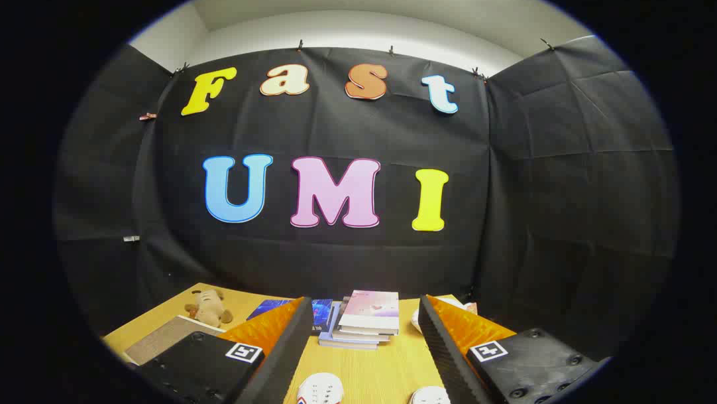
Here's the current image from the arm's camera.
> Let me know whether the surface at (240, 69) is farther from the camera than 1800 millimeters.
nope
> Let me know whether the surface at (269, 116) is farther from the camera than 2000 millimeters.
nope
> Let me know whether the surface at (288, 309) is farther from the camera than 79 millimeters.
yep
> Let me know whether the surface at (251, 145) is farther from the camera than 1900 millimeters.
nope
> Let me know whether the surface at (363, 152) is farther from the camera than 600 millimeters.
yep
